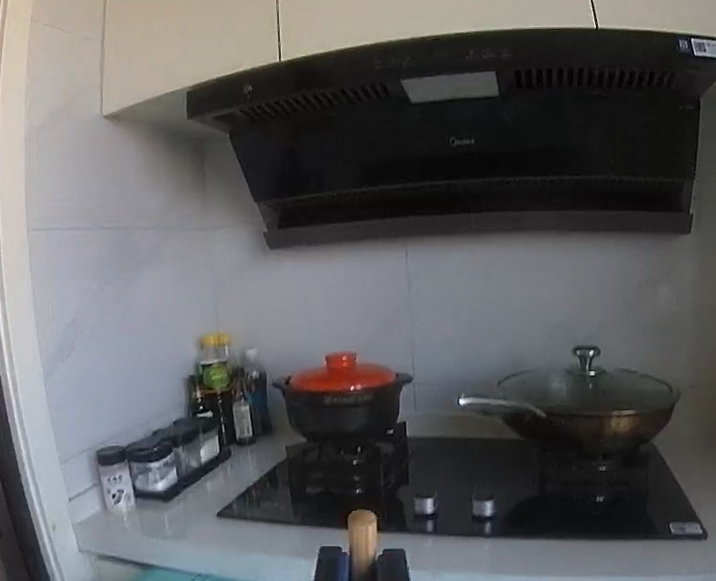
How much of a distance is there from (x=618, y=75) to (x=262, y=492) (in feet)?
3.050

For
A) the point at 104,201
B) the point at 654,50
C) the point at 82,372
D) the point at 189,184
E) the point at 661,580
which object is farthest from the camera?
the point at 189,184

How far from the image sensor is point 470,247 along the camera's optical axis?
1.180 m

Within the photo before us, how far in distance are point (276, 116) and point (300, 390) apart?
0.517 m

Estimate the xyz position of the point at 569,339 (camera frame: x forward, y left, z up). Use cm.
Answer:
(112.4, -44.7, -9.0)

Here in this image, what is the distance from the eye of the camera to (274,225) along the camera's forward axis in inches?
47.45

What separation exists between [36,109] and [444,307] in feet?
2.971

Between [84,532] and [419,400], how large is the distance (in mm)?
757

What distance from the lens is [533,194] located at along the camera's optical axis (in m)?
1.046

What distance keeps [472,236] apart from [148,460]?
787mm

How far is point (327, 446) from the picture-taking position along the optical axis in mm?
973

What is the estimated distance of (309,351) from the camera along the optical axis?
50.84 inches

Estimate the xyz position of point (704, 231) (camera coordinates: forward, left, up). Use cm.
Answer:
(102.5, -72.8, 16.4)

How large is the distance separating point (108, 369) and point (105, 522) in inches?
11.17

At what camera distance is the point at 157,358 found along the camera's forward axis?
1.115 m

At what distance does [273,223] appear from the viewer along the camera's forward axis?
47.39 inches

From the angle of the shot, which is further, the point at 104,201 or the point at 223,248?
the point at 223,248

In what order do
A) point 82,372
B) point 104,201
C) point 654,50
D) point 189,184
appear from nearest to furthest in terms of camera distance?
point 654,50 < point 82,372 < point 104,201 < point 189,184

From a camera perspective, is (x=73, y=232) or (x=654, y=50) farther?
(x=73, y=232)

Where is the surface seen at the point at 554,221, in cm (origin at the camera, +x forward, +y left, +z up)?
(104.4, -37.9, 14.6)

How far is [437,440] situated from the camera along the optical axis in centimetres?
112.8

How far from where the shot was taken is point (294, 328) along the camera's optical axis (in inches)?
51.19

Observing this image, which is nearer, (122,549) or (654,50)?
(654,50)
